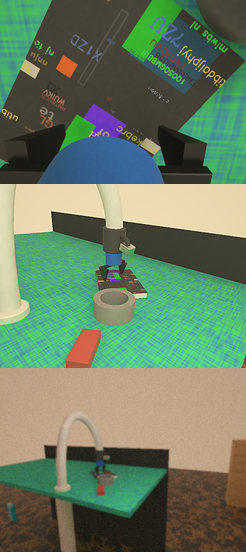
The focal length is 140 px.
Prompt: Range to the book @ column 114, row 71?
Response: about 12.1 cm

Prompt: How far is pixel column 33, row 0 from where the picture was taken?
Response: about 12.6 cm

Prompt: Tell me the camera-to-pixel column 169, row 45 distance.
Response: about 11.4 cm

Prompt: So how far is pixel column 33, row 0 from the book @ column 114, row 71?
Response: about 9.5 cm

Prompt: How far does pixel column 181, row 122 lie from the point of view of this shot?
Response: about 13.2 cm

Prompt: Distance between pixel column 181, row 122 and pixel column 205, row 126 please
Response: about 4.2 cm

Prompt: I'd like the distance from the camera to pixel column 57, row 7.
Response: about 10.9 cm

